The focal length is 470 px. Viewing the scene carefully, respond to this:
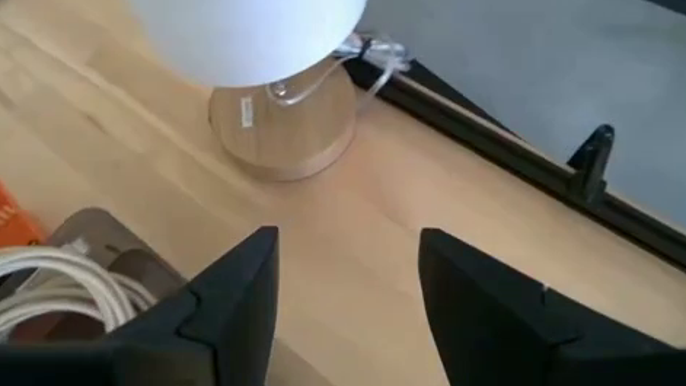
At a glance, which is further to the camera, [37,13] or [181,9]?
[37,13]

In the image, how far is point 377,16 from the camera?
157.4cm

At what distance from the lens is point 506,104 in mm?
1430

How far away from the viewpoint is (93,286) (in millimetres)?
319

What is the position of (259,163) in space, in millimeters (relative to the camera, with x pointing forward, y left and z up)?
(421, 75, 26)

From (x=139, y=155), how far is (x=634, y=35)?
1.588 m

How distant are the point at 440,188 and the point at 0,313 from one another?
357 mm

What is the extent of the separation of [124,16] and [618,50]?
58.16 inches

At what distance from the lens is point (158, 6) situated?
0.234 metres

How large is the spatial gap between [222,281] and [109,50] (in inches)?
20.96

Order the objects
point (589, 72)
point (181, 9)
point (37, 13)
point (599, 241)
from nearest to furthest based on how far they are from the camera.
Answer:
point (181, 9) < point (599, 241) < point (37, 13) < point (589, 72)

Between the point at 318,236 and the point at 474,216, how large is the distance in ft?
0.459

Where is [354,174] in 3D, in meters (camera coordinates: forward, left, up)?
(0.449, -0.010, 0.018)

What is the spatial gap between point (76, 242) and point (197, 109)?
186mm

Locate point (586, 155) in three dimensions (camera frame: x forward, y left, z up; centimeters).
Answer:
(42.6, -21.2, 3.4)

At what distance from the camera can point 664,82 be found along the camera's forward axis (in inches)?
56.69

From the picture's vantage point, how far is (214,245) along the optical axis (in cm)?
42.8

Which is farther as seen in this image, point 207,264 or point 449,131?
point 449,131

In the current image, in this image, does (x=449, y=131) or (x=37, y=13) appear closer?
(x=449, y=131)

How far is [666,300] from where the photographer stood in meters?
0.403

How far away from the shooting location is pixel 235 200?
1.454 feet

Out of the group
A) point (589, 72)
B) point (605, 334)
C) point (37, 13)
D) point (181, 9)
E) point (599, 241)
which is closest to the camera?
point (605, 334)

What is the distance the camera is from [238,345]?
69 millimetres
